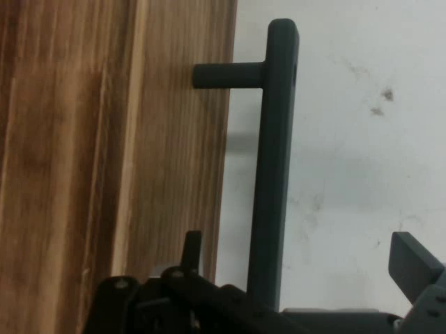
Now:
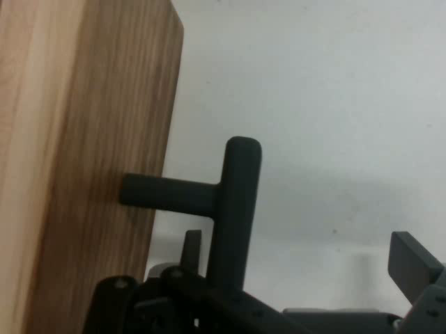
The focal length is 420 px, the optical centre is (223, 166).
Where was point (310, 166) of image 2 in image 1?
out of view
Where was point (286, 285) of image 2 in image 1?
out of view
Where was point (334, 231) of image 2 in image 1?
out of view
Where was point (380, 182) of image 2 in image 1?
out of view
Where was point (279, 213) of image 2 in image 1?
out of view
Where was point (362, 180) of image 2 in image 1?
out of view
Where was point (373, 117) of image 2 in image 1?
out of view
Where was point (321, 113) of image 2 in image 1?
out of view
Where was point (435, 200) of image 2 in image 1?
out of view
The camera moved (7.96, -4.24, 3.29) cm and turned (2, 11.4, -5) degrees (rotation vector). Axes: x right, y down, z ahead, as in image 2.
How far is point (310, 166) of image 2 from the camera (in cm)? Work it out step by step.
In image 1: out of view, so can't triangulate
Depth ≈ 23.5 cm
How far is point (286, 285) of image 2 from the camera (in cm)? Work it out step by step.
In image 1: out of view, so can't triangulate
Depth ≈ 22.8 cm
